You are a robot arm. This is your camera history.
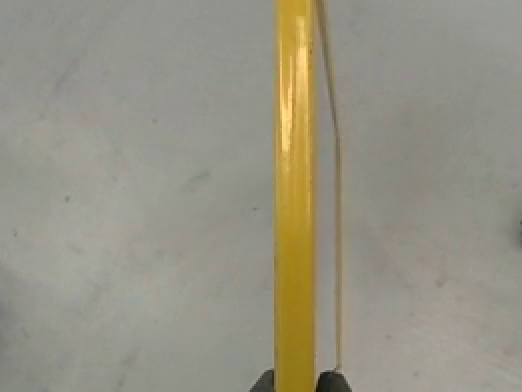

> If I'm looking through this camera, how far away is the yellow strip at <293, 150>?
11.3 cm
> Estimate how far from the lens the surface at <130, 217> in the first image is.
43.9 cm
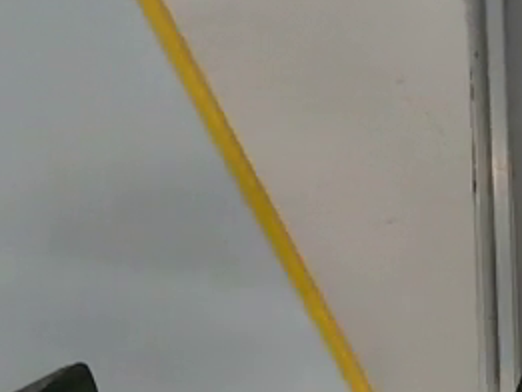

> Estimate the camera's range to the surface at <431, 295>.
43.0 cm
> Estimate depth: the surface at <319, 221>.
41.8 cm
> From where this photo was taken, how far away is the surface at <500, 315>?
44.9 cm
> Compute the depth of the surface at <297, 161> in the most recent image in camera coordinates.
41.8 cm
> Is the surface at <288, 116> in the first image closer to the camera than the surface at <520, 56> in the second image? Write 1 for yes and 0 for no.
1
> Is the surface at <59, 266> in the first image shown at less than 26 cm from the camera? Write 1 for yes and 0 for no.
0
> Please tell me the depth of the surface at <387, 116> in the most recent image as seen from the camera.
43.0 cm
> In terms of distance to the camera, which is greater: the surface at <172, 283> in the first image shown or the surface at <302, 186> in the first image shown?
the surface at <172, 283> in the first image shown
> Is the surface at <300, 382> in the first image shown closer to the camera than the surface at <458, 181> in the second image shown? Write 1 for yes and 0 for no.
1
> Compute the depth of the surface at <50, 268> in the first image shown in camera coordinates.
44.1 cm
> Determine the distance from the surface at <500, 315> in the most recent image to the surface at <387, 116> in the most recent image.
13.5 cm
